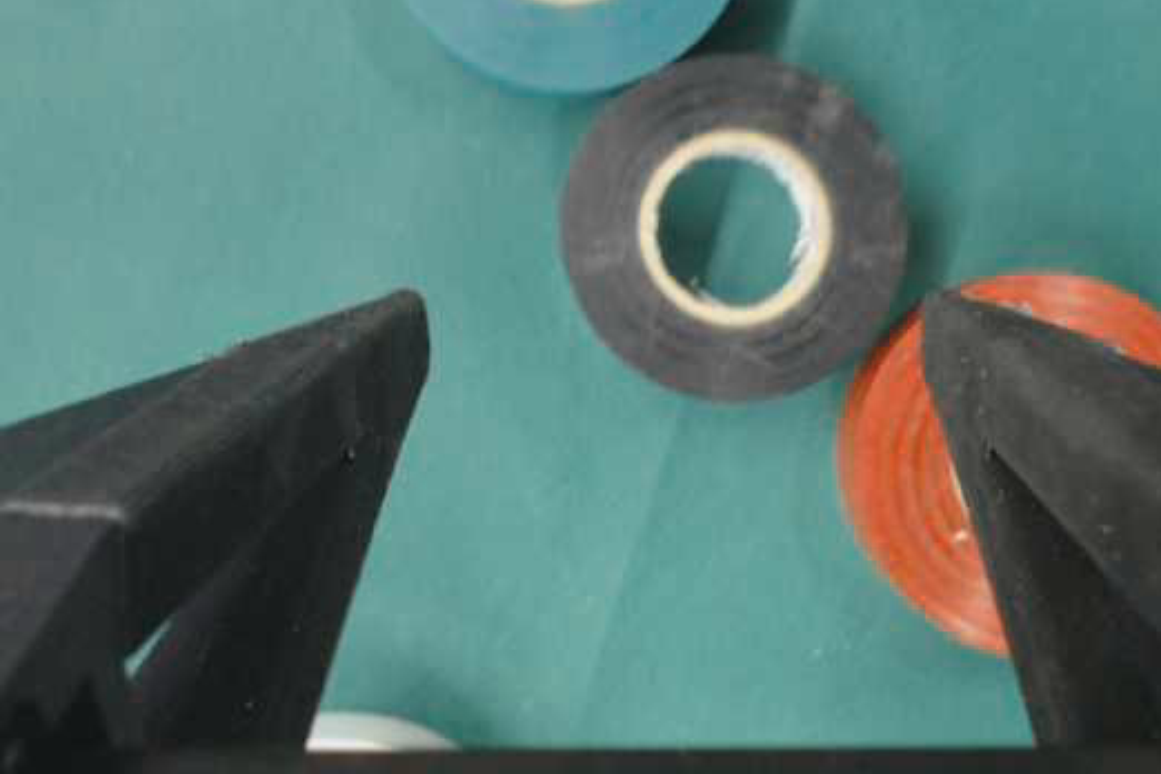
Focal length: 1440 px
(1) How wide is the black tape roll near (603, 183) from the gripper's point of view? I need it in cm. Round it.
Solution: roughly 6 cm
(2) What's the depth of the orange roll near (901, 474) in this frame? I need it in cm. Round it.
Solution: roughly 27 cm
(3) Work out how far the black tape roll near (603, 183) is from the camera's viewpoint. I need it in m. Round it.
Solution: roughly 0.26 m
